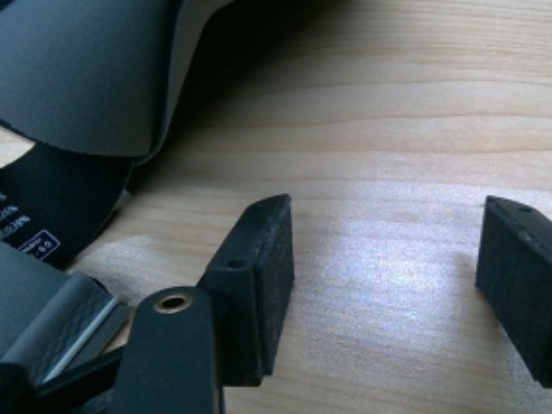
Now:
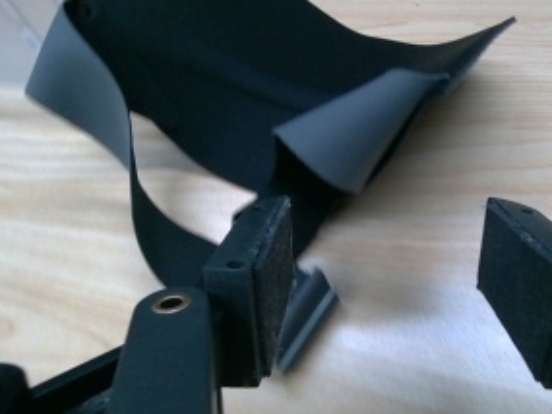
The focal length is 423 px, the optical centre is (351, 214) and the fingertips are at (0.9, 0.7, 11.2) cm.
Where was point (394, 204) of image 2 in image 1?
[233, 165]
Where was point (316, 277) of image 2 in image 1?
[78, 285]
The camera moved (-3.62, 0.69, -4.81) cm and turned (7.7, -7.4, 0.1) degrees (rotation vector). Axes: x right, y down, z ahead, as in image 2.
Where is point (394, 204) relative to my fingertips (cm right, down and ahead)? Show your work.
Same point in image 1: (233, 165)
Lens distortion: small
Without the rotation = (233, 165) rotated by (-7.7, 7.4, -0.1) degrees = (291, 223)
Shift in x = 291 - 394 = -103 px
Pixels from centre = 291 - 351 = -60 px
Depth = (focal length * move right - pixels from centre * move ahead) / shift = (423 * (-3.62) - (-60) * (-4.81)) / (-103) = (-1531.26 - 288.6) / (-103) = -1819.86 / (-103) = 17.7 cm
Right of the camera = (x - centre x) * depth / focal length = (394 - 351) * 17.7 / 423 = 1.8 cm
Down from the camera = (y - centre y) * depth / focal length = (204 - 214) * 17.7 / 423 = -0.4 cm
From the fingertips = (right, down, depth) - fingertips = (1.8, -0.4, 17.7) - (0.9, 0.7, 11.2) = (0.9, -1.1, 6.5) cm
If I closed now, would that point be between the fingertips? no
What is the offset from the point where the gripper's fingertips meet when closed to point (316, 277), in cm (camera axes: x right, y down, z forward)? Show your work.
Same point in image 1: (78, 285)
Lens distortion: small
Without the rotation = (78, 285) rotated by (-7.7, 7.4, -0.1) degrees = (143, 338)
Shift in x = 143 - 316 = -173 px
Pixels from centre = 143 - 351 = -208 px
Depth = (focal length * move right - pixels from centre * move ahead) / shift = (423 * (-3.62) - (-208) * (-4.81)) / (-173) = (-1531.26 - 1000.48) / (-173) = -2531.74 / (-173) = 14.6 cm
Right of the camera = (x - centre x) * depth / focal length = (316 - 351) * 14.6 / 423 = -1.2 cm
Down from the camera = (y - centre y) * depth / focal length = (277 - 214) * 14.6 / 423 = 2.2 cm
From the fingertips = (right, down, depth) - fingertips = (-1.2, 2.2, 14.6) - (0.9, 0.7, 11.2) = (-2.1, 1.5, 3.4) cm
If I closed now, would that point be between the fingertips? no
